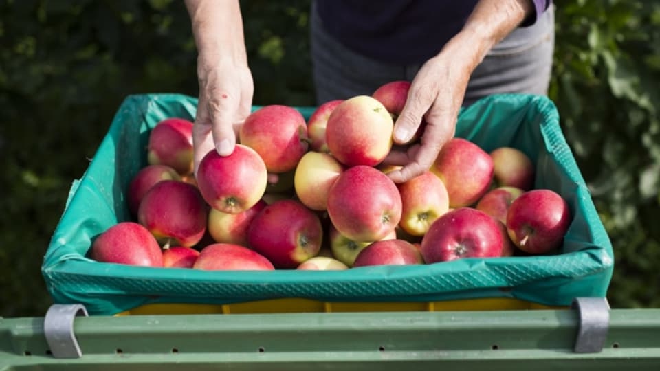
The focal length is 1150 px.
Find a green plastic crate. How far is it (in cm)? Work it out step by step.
Position in the image: (351, 284)
Edge pixels: (54, 234), (599, 222)
Size in pixels = sqrt((599 - 54)**2 + (234 - 222)**2) = 545 px
Actual size ~ 53.6 cm
Depth = focal length * actual size / size in pixels = 1150 * 53.6 / 545 = 113.1 cm
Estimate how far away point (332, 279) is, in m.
1.097
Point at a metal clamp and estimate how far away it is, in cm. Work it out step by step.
Position in the image: (591, 323)
Edge pixels: (590, 352), (593, 297)
Size in pixels = sqrt((593 - 590)**2 + (352 - 297)**2) = 55 px
Actual size ~ 5.0 cm
Depth = focal length * actual size / size in pixels = 1150 * 5.0 / 55 = 104.5 cm
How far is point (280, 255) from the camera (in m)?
1.263
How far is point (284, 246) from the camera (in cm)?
125.5
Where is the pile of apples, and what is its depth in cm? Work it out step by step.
Position in the image: (327, 198)
Edge pixels: (128, 198), (561, 198)
Size in pixels = 561 - 128 = 433 px
Actual size ~ 48.2 cm
Depth = focal length * actual size / size in pixels = 1150 * 48.2 / 433 = 128.0 cm
